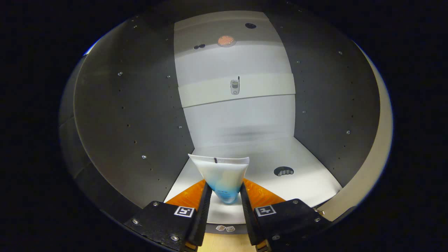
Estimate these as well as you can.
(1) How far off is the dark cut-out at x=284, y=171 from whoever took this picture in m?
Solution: 0.206m
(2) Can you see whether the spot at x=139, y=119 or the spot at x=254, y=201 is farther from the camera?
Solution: The spot at x=139, y=119
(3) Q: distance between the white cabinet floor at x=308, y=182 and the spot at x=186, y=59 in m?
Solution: 0.463m
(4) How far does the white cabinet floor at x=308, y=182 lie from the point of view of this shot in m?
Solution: 0.155m
